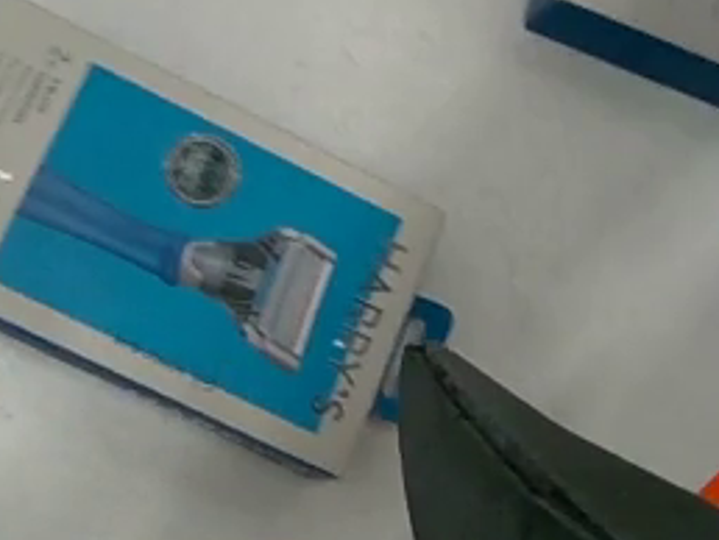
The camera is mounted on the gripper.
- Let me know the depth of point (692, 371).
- 50.0 centimetres
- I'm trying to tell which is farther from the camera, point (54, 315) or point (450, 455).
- point (54, 315)
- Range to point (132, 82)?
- 39.8 centimetres
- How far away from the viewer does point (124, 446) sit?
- 41.0 centimetres
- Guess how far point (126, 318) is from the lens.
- 38.4 centimetres
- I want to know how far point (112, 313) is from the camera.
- 38.2 centimetres
